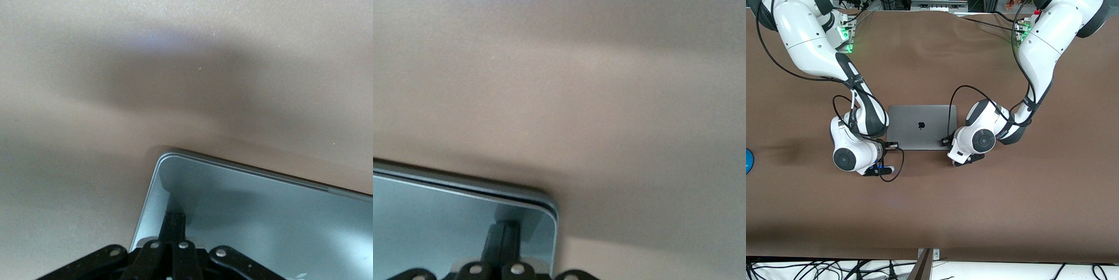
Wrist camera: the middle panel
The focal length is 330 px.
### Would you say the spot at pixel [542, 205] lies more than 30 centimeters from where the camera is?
No

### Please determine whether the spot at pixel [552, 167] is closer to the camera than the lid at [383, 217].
Yes

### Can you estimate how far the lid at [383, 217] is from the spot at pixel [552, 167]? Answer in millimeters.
105

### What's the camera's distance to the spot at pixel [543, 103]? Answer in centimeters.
13.7

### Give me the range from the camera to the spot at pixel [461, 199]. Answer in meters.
0.162

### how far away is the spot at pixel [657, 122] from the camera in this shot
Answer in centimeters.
13.5

